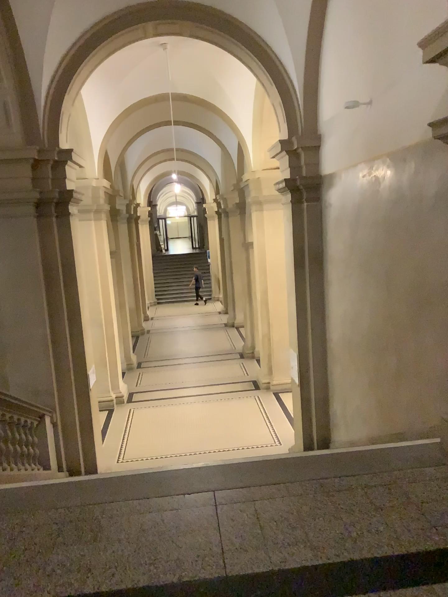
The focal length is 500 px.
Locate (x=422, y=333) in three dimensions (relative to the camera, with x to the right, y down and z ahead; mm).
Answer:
(1580, 294, 3980)

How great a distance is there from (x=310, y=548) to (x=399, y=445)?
1.19 meters

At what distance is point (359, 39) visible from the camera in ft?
14.3

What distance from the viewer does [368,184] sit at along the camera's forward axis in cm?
463

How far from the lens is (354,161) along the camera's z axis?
15.5 feet

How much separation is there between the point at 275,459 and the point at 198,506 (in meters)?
0.62

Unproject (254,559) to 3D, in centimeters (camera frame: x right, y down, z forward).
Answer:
(13, 116, 220)

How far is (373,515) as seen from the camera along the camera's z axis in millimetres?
2453

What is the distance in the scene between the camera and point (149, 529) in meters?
2.46

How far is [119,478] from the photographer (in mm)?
2984

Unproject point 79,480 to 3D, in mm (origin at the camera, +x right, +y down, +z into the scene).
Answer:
(-867, 1094, 2961)

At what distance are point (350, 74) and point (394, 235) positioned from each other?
1.56 meters

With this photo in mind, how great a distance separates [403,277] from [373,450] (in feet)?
5.27

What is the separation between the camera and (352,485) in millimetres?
2748

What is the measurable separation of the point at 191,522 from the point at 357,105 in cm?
375

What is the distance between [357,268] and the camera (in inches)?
196

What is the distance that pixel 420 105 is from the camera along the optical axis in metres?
3.64
